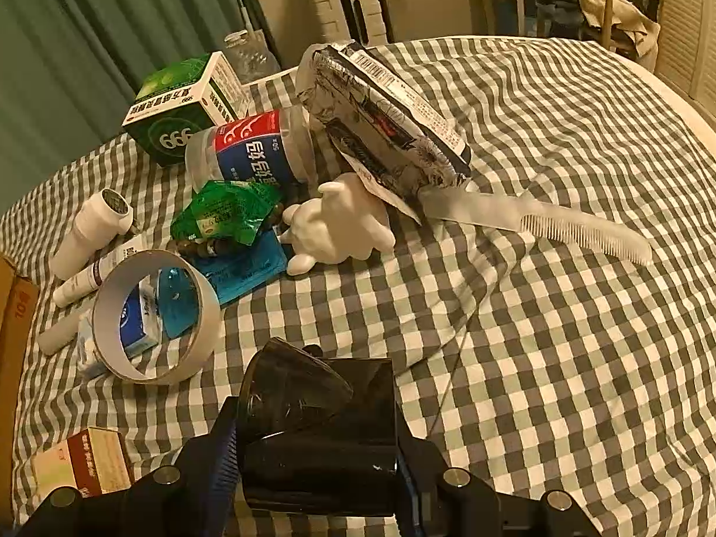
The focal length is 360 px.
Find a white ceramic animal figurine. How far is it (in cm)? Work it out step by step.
Pixel: (346, 223)
Opposite edges: (324, 183), (342, 261)
Apparent size = √((342 − 324)² + (261 − 183)²) = 80 px
Actual size ≈ 4.7 cm
Depth = focal length × actual size ÷ apparent size = 360 × 4.7 ÷ 80 = 21.1 cm
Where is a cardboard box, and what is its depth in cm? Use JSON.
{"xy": [196, 94], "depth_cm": 24.5}
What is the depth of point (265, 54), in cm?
115.7
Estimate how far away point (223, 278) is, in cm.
23.0
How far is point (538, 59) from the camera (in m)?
0.248
